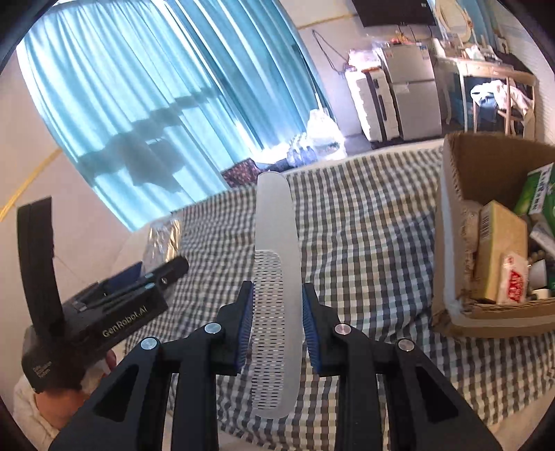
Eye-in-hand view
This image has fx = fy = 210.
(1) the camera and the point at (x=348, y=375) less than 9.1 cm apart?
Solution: Yes
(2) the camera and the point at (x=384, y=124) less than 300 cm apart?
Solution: Yes
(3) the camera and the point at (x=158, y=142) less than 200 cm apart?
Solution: Yes
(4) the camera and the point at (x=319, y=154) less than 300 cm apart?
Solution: Yes
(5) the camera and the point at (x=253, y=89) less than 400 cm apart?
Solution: Yes
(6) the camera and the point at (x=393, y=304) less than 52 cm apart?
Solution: Yes
